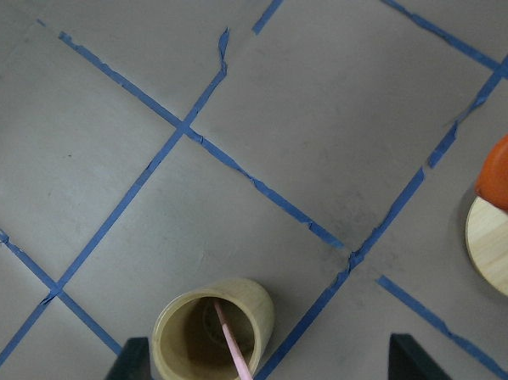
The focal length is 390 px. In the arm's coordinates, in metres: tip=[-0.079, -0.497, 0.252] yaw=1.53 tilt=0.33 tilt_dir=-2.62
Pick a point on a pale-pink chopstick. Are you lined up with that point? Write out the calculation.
Pale-pink chopstick: at (240, 364)
Spot straight below the gripper: (296, 304)
Offset right in the image ≈ -0.036 m
Offset up in the image ≈ -0.034 m
Image right, in the arm's axes = (cos(yaw), sin(yaw)) = (cos(1.53), sin(1.53)) = (0.041, 0.999)
Image up, in the arm's axes = (-sin(yaw), cos(yaw)) = (-0.999, 0.041)
Move = offset right × image right + offset up × image up = -0.036 × (0.041, 0.999) + (-0.034) × (-0.999, 0.041) = (0.032, -0.037) m
Target = tip + move = (-0.079, -0.497) + (0.032, -0.037) = (-0.047, -0.534) m
Length of the move = √(0.032² + (-0.037)²) = 0.049 m
Lined up (within 0.02 m)? 0.049 ≥ 0.02, so no
